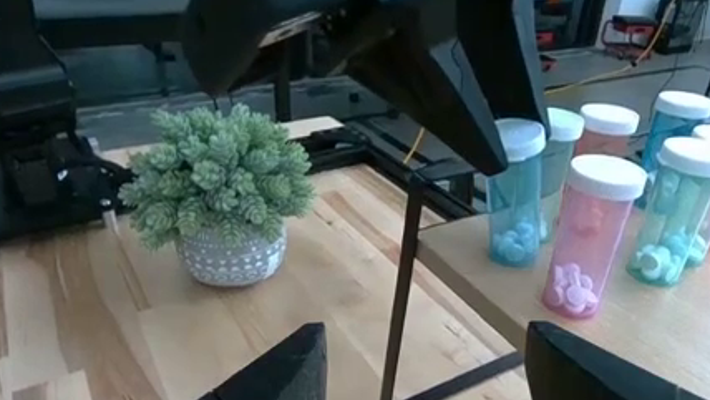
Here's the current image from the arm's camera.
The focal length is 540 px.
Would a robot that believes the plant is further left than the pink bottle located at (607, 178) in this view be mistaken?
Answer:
no
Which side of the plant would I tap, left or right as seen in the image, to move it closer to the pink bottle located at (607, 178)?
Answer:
left
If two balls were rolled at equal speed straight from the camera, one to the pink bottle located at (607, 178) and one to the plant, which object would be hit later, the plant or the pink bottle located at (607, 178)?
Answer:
the plant
